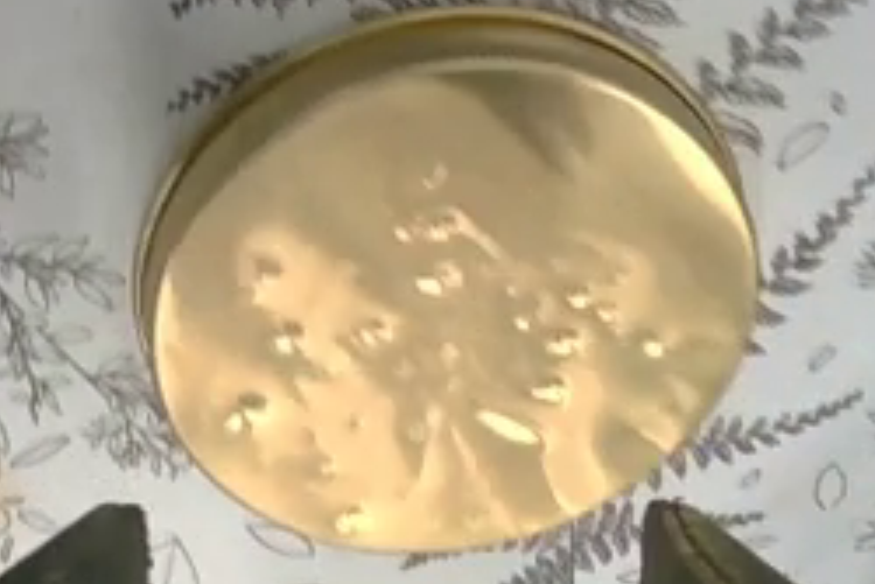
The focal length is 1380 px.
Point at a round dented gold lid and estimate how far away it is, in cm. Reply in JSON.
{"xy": [449, 271], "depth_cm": 17.4}
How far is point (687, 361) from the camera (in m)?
0.188
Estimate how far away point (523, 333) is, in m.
0.182
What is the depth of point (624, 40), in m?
0.171
